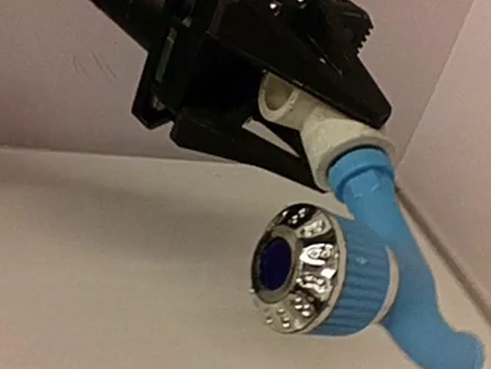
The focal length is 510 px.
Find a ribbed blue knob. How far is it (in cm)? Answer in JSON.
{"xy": [323, 276], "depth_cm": 14.8}
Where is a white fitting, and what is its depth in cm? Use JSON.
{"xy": [331, 133], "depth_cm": 20.4}
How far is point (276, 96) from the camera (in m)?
0.227
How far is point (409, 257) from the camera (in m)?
0.177
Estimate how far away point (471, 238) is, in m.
0.698
